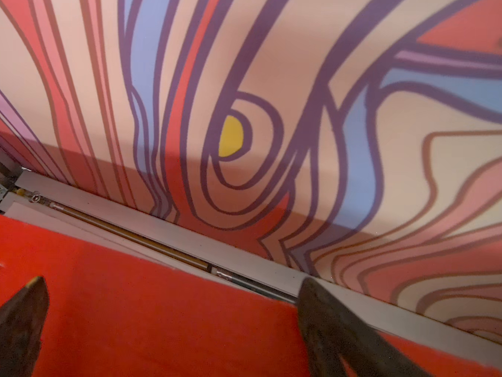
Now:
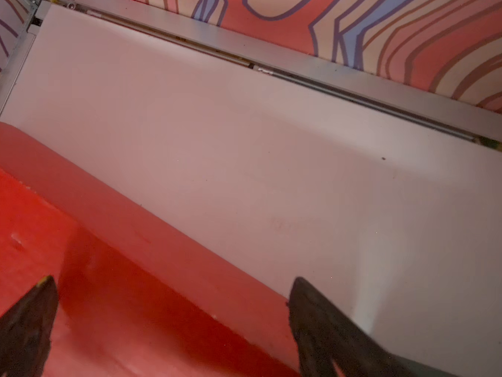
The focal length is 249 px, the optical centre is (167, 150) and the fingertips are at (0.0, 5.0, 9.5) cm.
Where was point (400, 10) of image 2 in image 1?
[334, 245]
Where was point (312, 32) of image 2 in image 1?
[262, 243]
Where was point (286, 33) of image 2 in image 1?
[238, 240]
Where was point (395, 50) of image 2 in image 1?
[344, 269]
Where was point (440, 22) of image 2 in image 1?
[373, 258]
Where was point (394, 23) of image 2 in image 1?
[333, 252]
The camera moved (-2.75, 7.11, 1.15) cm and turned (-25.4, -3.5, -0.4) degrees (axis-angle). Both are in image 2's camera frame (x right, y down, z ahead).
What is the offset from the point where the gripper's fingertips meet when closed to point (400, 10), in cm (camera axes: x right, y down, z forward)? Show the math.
Match in image 1: (334, 245)
Lens distortion: small, but non-square pixels can throw off triangulation
Depth ≈ 16.6 cm
Right of the camera ≈ 15.6 cm
Down from the camera ≈ -8.7 cm
Offset = (right, down, depth) - fingertips = (15.6, -8.7, 16.6) - (0.0, 5.0, 9.5) = (15.6, -13.7, 7.1) cm
Between the fingers? no
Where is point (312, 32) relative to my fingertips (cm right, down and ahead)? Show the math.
Match in image 1: (262, 243)
Lens distortion: small, but non-square pixels can throw off triangulation
Depth ≈ 21.1 cm
Right of the camera ≈ 12.3 cm
Down from the camera ≈ -9.4 cm
Offset = (right, down, depth) - fingertips = (12.3, -9.4, 21.1) - (0.0, 5.0, 9.5) = (12.3, -14.4, 11.6) cm
Between the fingers? no
